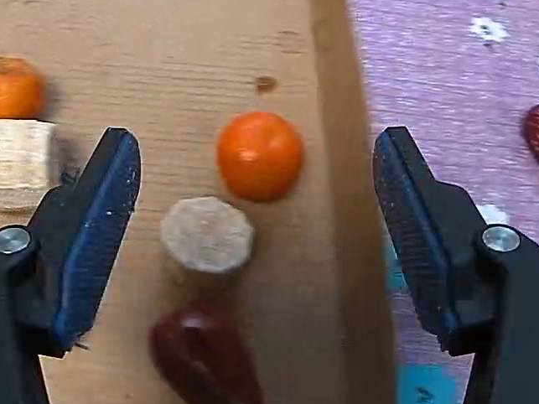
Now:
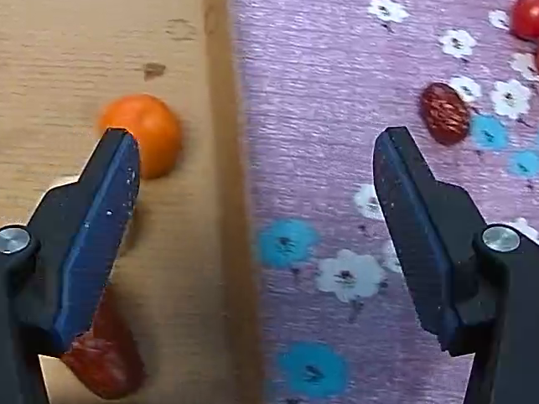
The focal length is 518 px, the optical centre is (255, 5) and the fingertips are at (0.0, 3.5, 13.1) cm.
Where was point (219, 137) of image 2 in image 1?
[334, 155]
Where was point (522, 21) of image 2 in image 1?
out of view
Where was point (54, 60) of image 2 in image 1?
[157, 70]
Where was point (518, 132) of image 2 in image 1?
out of view
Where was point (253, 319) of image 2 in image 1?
[380, 346]
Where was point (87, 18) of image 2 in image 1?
[192, 27]
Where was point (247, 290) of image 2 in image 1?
[375, 316]
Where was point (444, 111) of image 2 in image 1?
out of view
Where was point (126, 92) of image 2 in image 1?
[240, 107]
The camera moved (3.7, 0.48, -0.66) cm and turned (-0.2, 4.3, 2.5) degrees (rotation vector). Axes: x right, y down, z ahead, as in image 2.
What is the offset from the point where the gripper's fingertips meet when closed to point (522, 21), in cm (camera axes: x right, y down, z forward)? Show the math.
Match in image 1: out of view, so can't triangulate
Estimated depth ≈ 27.1 cm
Right of the camera ≈ 15.5 cm
Down from the camera ≈ 0.9 cm
Offset = (right, down, depth) - fingertips = (15.5, 0.9, 27.1) - (0.0, 3.5, 13.1) = (15.5, -2.6, 14.0) cm
Between the fingers? no
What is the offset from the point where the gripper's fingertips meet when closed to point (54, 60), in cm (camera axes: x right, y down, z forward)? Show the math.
Match in image 1: (157, 70)
Lens distortion: too large to triangulate
Estimated depth ≈ 23.5 cm
Right of the camera ≈ -9.7 cm
Down from the camera ≈ 2.7 cm
Offset = (right, down, depth) - fingertips = (-9.7, 2.7, 23.5) - (0.0, 3.5, 13.1) = (-9.7, -0.8, 10.4) cm
Between the fingers? no
